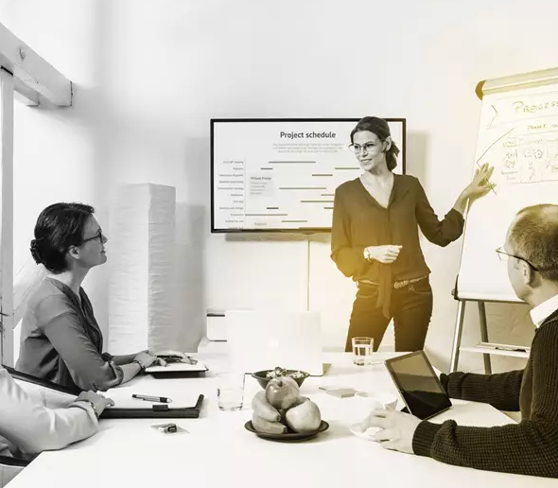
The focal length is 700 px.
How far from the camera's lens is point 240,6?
399cm

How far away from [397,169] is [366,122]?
1.05ft

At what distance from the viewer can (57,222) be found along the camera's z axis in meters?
2.52

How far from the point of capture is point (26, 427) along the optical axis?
1523mm

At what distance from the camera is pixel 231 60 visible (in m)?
3.99

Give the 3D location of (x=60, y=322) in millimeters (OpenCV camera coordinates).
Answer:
(-703, 250, 2267)

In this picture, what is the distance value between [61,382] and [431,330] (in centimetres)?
230

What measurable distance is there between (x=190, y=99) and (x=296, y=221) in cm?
93

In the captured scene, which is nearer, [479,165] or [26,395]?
[26,395]

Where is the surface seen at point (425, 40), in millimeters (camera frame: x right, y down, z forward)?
(841, -1173, 3965)

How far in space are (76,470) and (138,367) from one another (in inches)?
39.9

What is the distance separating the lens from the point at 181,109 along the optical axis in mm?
4009

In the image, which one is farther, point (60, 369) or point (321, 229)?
point (321, 229)

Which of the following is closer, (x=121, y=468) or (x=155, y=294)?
(x=121, y=468)

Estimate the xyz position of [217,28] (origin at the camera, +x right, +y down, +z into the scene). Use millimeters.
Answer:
(-351, -1238, 3993)

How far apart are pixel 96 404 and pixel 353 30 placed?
2836mm

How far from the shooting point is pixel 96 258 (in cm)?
257

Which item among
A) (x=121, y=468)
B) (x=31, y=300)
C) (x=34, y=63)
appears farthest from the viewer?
(x=34, y=63)

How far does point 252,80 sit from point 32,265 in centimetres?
161

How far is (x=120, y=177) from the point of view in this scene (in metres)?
4.02

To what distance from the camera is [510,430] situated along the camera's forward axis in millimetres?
1439

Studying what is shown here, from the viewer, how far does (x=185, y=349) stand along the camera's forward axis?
4010mm

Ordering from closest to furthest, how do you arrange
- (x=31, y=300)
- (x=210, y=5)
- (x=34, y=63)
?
(x=31, y=300), (x=34, y=63), (x=210, y=5)
